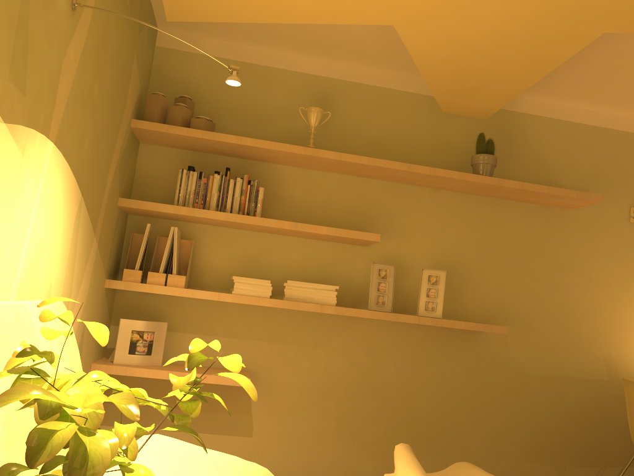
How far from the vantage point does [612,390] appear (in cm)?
334

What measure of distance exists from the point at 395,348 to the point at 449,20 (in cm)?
178

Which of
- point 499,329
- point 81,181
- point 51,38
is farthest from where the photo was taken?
point 499,329

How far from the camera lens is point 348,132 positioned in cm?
322

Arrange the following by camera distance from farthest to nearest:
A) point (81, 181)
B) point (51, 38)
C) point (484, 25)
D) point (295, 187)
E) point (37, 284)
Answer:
1. point (295, 187)
2. point (484, 25)
3. point (81, 181)
4. point (37, 284)
5. point (51, 38)

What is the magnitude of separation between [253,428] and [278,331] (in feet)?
1.75

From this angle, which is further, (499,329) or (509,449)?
(509,449)

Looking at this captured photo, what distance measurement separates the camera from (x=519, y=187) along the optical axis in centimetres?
304

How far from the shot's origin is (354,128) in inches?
127

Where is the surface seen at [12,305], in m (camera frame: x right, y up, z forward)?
(-0.76, -0.17, 1.36)

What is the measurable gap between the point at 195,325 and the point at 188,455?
1.61 metres

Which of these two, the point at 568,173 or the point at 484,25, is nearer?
the point at 484,25

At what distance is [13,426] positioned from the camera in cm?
118

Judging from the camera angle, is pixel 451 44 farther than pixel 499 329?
No

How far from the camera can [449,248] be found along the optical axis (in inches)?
128

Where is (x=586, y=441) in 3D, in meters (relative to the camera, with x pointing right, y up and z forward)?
(1.60, -1.21, 3.28)

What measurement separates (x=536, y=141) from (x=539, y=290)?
3.02 feet

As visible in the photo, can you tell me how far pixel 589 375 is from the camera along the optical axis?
3.32 meters

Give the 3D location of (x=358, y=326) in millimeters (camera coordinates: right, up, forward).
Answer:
(237, -501, 3119)

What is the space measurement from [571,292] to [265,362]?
1901mm

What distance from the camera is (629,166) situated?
3.51m

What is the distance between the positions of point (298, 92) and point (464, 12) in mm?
1269

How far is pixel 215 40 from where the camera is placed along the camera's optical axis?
315 centimetres
